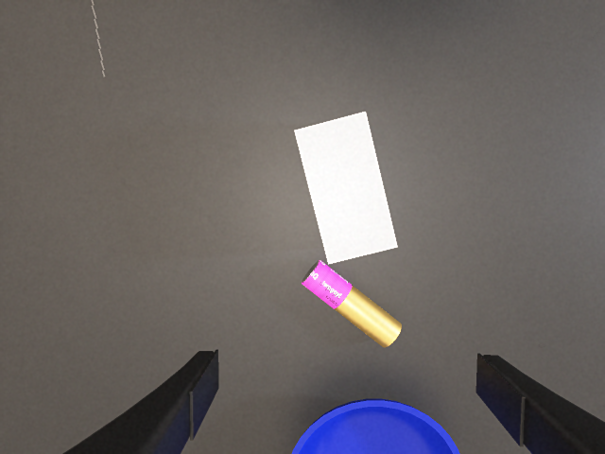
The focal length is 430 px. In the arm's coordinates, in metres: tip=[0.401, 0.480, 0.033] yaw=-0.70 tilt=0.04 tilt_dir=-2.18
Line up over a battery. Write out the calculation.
Battery: at (352, 304)
Going straight down, the gripper lands at: (335, 306)
Offset right in the image ≈ 0.007 m
Offset up in the image ≈ 0.002 m
Image right, in the arm's axes = (cos(yaw), sin(yaw)) = (cos(-0.70), sin(-0.70)) = (0.765, -0.644)
Image up, in the arm's axes = (-sin(yaw), cos(yaw)) = (0.644, 0.765)
Move = offset right × image right + offset up × image up = 0.007 × (0.765, -0.644) + 0.002 × (0.644, 0.765) = (0.007, -0.003) m
New position = tip + move = (0.401, 0.480) + (0.007, -0.003) = (0.408, 0.477) m
Length of the move = √(0.007² + (-0.003)²) = 0.008 m
Lined up before the move (within 0.02 m)? 0.008 < 0.02, so yes
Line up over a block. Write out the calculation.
Block: at (346, 187)
Going straight down, the gripper lands at: (335, 306)
Offset right in the image ≈ 0.002 m
Offset up in the image ≈ 0.055 m
Image right, in the arm's axes = (cos(yaw), sin(yaw)) = (cos(-0.70), sin(-0.70)) = (0.765, -0.644)
Image up, in the arm's axes = (-sin(yaw), cos(yaw)) = (0.644, 0.765)
Move = offset right × image right + offset up × image up = 0.002 × (0.765, -0.644) + 0.055 × (0.644, 0.765) = (0.037, 0.041) m
New position = tip + move = (0.401, 0.480) + (0.037, 0.041) = (0.438, 0.521) m
Length of the move = √(0.037² + 0.041²) = 0.055 m
Lined up before the move (within 0.02 m)? 0.055 ≥ 0.02, so no
